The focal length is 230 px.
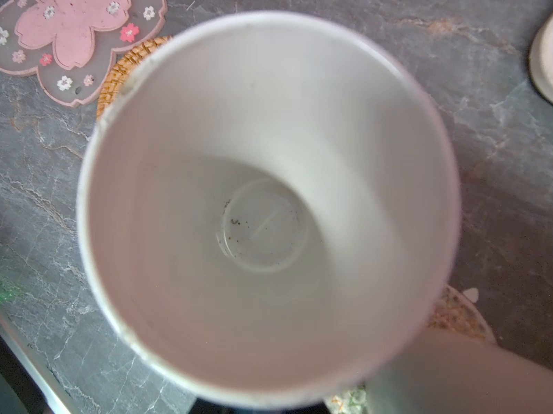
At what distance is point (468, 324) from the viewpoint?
0.497 ft

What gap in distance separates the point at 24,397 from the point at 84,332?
0.06 m

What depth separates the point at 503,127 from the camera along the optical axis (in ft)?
0.55

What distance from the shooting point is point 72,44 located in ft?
0.56

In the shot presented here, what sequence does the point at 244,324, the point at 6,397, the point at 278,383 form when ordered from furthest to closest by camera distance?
the point at 6,397, the point at 244,324, the point at 278,383

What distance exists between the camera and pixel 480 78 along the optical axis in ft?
0.56

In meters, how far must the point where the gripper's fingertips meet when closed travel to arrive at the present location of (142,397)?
0.13

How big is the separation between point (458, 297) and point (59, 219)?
0.28 m

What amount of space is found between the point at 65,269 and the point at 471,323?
0.27 m

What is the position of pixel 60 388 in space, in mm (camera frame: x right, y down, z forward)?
(-155, 122, 156)

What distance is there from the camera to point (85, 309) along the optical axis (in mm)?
159

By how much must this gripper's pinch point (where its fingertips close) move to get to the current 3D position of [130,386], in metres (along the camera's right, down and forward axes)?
(-0.092, 0.069, 0.061)

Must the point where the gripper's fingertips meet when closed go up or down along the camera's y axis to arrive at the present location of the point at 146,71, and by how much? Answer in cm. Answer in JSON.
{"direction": "up", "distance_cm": 7.8}

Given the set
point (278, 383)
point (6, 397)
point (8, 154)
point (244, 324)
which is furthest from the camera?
point (8, 154)

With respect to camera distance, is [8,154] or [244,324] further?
[8,154]

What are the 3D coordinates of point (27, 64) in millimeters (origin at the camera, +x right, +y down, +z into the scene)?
(-206, -110, 170)

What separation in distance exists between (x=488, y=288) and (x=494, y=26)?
0.17 meters

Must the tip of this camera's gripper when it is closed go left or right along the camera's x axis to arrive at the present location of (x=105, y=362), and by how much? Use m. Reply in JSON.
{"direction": "left", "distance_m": 0.111}

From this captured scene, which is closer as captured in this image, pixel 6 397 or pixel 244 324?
pixel 244 324

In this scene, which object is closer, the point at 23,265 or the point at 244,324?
the point at 244,324

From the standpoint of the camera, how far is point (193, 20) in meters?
0.17

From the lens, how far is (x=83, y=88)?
0.551ft

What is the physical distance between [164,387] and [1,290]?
0.14 m

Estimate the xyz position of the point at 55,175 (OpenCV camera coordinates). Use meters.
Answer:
(-0.174, -0.023, 0.166)

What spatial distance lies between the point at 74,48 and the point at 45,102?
0.05 m

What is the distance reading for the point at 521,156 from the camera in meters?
0.17

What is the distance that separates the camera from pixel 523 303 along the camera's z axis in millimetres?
160
